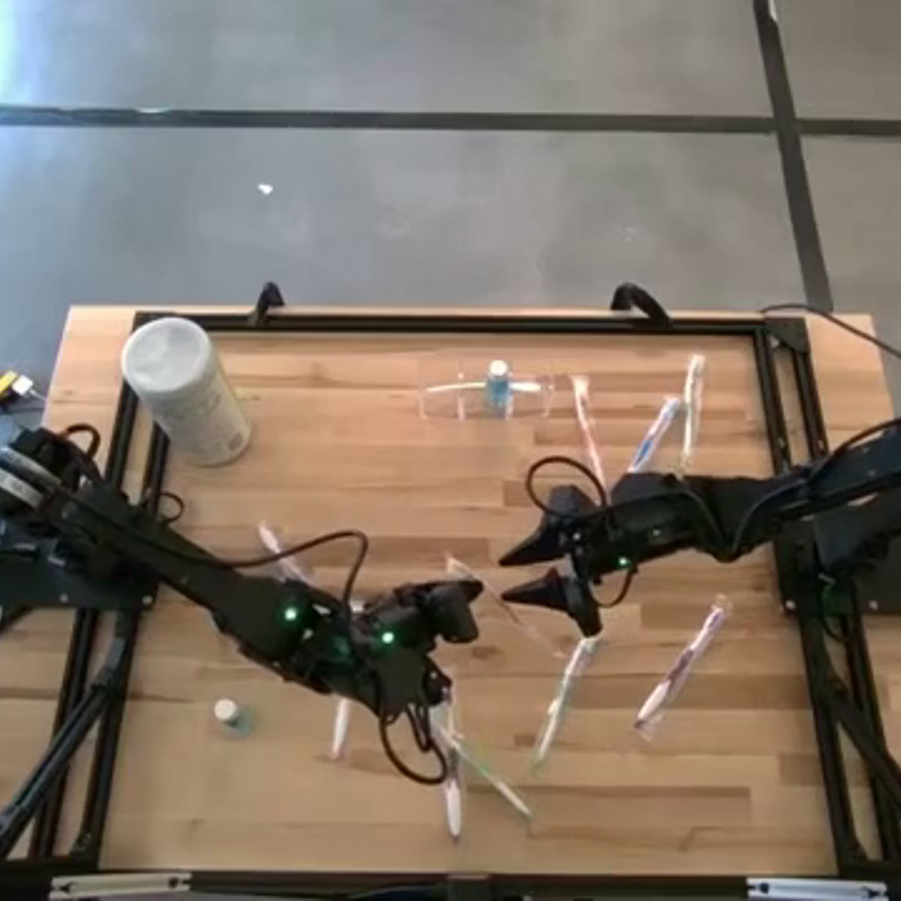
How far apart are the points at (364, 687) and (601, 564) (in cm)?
30.5
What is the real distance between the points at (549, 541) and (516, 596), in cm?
7.7
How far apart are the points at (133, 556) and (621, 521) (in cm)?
47.9
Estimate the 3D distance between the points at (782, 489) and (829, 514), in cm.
17.6
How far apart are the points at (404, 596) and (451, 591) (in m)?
0.071
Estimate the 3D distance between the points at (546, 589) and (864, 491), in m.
0.322
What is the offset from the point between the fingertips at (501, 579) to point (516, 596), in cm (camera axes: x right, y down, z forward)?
1.5, 1.5, -2.8
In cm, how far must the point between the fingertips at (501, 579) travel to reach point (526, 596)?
4.3
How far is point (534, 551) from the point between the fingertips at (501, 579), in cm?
5.0
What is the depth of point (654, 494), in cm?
76.3
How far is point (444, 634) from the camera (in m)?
0.735
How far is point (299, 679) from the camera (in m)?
0.686
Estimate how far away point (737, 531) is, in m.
0.792
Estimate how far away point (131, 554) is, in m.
0.656
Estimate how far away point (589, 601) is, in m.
0.787
